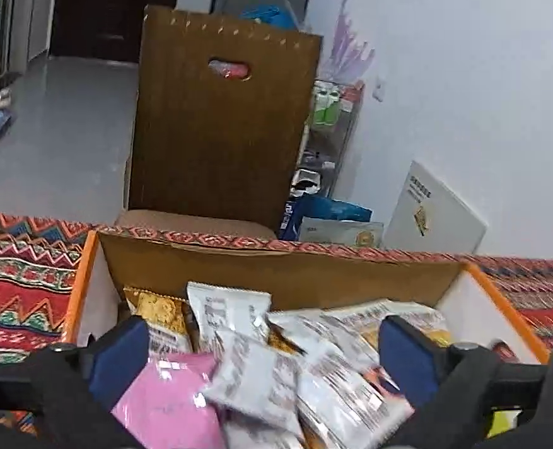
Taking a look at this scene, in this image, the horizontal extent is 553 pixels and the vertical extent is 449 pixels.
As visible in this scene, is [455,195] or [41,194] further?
[41,194]

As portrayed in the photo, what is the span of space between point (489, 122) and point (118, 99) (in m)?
2.742

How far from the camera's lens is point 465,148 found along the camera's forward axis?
123.2 cm

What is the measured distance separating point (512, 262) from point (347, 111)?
1396mm

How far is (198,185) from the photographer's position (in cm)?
103.8

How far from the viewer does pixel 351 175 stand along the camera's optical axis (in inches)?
75.28

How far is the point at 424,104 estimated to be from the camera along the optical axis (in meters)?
1.442

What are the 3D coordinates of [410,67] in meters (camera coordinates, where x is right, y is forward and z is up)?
(0.468, 1.534, 0.544)

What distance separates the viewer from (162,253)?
1.116 feet

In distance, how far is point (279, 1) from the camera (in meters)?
2.606

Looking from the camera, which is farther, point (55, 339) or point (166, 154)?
point (166, 154)

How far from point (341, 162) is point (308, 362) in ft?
5.810

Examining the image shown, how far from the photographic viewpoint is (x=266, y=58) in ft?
3.237

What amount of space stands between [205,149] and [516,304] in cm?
72.2

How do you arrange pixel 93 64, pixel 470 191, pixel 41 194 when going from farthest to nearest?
pixel 93 64 → pixel 41 194 → pixel 470 191

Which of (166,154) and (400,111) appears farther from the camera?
(400,111)

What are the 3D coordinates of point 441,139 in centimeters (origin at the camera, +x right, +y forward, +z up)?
(49.8, 134.3, 25.4)

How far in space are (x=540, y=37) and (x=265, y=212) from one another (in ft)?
2.619

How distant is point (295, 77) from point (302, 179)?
1.014 meters

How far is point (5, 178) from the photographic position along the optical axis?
74.68 inches

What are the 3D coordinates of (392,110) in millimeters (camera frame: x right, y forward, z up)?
(422, 1639, 410)

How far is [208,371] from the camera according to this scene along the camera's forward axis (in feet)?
0.864

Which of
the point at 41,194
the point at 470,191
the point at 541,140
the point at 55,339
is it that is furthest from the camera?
the point at 41,194
